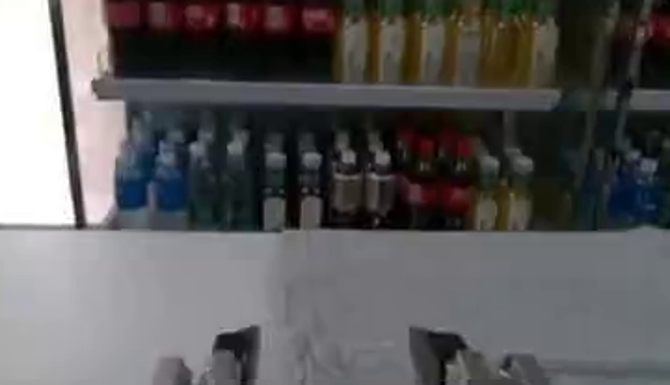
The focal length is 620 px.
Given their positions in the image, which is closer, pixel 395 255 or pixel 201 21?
pixel 395 255

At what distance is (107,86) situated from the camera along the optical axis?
110.5 centimetres

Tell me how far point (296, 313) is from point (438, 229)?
36.82 inches

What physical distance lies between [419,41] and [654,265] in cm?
79.2

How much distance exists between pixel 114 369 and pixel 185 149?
0.959m

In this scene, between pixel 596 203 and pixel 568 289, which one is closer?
pixel 568 289

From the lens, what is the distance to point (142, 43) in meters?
1.123

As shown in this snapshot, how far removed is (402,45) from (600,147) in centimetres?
40.3

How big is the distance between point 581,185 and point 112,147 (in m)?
0.964

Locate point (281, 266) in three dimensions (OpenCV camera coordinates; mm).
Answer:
(-35, 48, 398)

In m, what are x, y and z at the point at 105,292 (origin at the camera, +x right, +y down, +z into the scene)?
(-0.137, 0.060, 0.359)

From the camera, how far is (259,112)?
4.501ft

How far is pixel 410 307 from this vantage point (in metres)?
0.364

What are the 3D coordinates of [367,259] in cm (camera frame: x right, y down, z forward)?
(2.1, 4.5, 41.5)

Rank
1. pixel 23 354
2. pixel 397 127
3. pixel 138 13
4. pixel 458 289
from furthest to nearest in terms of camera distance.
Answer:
1. pixel 397 127
2. pixel 138 13
3. pixel 458 289
4. pixel 23 354

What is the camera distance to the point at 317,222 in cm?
123.4

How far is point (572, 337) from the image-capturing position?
13.66 inches

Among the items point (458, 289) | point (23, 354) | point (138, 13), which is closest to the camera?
point (23, 354)

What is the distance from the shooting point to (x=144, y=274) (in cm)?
38.1

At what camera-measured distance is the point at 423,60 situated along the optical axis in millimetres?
1156

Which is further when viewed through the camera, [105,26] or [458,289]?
[105,26]

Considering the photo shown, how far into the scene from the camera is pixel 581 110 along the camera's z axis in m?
1.138

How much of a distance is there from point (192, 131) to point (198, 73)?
21.8cm
